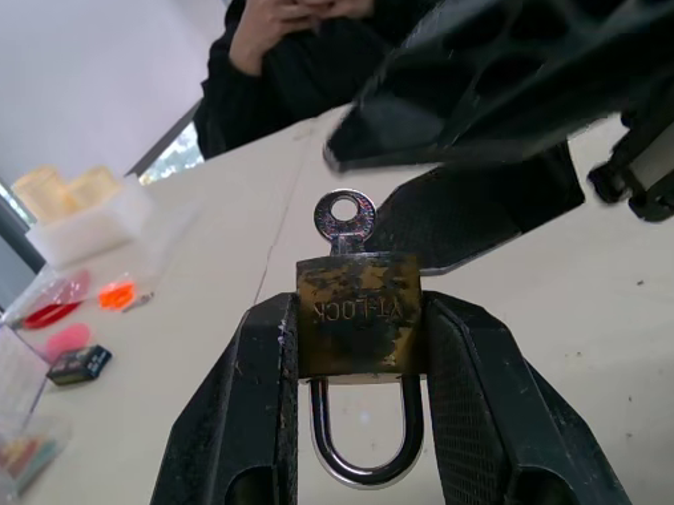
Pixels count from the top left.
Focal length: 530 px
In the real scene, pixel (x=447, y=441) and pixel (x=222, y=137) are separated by 84.2 cm, point to point.
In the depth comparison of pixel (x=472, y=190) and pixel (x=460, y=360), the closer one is pixel (x=460, y=360).
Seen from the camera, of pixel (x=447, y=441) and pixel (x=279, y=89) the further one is pixel (x=279, y=89).
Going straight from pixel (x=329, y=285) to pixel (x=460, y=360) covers 3.0 cm.
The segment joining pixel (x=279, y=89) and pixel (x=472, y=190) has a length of 74.9 cm.
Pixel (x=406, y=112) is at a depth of 8.0 cm.
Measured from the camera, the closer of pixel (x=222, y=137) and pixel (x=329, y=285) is pixel (x=329, y=285).
